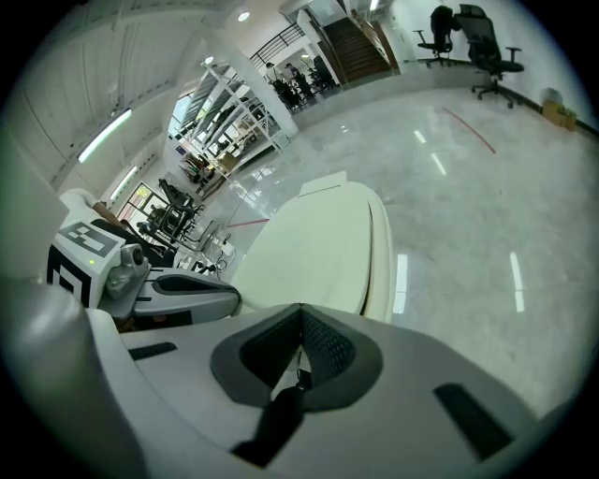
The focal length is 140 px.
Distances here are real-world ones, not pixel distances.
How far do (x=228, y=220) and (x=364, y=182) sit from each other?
1.555 m

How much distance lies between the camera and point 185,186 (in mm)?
4880

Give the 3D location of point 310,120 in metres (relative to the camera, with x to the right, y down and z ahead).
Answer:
(0.164, -2.138, 2.130)

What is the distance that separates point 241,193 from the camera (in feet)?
6.508

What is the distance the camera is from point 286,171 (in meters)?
1.449

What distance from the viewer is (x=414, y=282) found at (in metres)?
0.392

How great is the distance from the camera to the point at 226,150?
2.586 m

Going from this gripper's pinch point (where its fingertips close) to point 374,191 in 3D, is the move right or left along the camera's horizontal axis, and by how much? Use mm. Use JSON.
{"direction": "right", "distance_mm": 391}

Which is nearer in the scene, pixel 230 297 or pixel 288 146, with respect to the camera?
pixel 230 297

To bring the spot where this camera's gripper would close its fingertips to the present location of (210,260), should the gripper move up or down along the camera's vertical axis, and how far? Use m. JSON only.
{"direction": "down", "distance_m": 0.183}

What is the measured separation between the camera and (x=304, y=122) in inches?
86.21

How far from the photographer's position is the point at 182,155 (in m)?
4.570

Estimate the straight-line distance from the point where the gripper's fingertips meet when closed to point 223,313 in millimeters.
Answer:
84

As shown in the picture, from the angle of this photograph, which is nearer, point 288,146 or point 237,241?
point 237,241

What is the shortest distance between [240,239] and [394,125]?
168.6 centimetres

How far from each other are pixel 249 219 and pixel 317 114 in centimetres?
222.7

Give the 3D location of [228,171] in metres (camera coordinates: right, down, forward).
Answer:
(-1.818, -1.675, 3.153)

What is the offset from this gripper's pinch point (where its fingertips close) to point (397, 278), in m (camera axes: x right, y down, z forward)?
(0.343, 0.088, 0.326)

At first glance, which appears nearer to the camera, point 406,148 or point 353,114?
point 406,148

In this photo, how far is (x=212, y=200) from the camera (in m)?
3.246

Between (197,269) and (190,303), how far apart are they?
157.4cm

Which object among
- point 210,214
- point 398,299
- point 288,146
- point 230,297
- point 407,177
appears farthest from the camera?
point 210,214

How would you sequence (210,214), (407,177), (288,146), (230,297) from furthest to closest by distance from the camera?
(210,214) → (288,146) → (407,177) → (230,297)

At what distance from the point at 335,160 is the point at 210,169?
673.8 centimetres

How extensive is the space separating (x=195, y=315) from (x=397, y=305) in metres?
0.525

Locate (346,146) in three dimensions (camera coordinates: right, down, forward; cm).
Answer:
(39.6, -80.0, 107.9)

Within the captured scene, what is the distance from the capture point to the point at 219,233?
160.0 cm
